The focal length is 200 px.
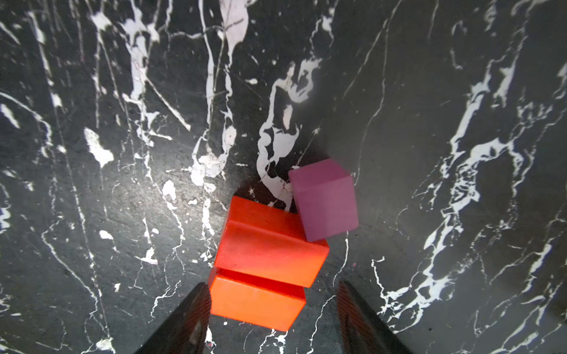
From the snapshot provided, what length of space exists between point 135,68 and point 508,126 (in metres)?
0.22

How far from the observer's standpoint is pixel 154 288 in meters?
0.15

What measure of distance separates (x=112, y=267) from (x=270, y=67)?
161 mm

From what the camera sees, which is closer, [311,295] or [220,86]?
[220,86]

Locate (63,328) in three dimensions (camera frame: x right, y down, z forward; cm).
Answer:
(-16.4, 10.8, 15.3)

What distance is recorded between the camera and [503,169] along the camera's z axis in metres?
0.14

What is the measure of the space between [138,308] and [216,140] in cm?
13.9

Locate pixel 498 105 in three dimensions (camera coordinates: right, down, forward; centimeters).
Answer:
(13.8, -4.3, 12.3)

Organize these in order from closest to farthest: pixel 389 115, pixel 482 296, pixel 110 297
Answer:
pixel 389 115
pixel 110 297
pixel 482 296

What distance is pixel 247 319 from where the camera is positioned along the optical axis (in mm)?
124

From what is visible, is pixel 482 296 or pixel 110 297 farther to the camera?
pixel 482 296

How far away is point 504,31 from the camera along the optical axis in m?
0.11

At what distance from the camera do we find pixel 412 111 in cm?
11.9

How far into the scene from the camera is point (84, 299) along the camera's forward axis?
5.71 inches

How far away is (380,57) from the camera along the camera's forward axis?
10.8 cm

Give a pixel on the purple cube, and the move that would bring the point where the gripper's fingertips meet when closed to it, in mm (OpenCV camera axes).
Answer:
[323, 198], offset (19, -42, 5)

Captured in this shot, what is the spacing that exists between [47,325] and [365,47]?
0.926 feet

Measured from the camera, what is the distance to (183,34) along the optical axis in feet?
0.32
